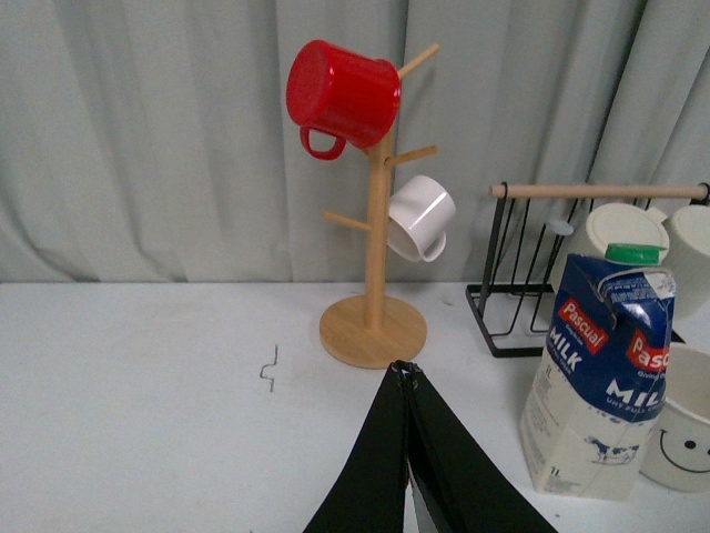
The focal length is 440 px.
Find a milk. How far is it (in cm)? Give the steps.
Location: (604, 376)
Edges: (540, 361), (666, 397)
Size in the image = √((666 - 540)² + (397 - 361)²) = 131 px
Actual size ≈ 9.1 cm
Depth = focal length · actual size / size in the image = 440 · 9.1 / 131 = 30.6 cm
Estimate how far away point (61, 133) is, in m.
0.464
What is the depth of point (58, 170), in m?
0.488
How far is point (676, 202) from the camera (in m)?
0.491
